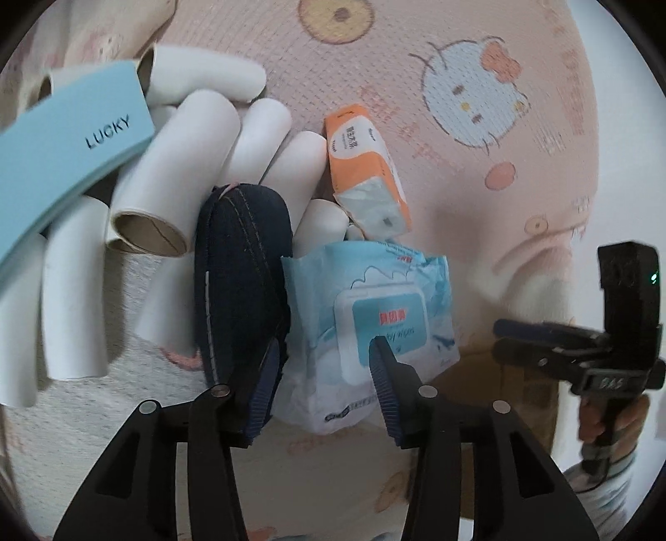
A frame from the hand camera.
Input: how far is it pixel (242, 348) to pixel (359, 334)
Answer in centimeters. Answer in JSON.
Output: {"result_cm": 7.3}
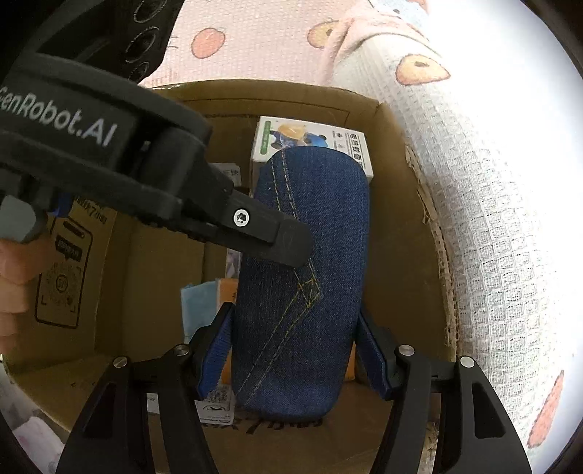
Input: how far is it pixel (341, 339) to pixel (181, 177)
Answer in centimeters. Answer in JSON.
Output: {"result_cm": 9.5}
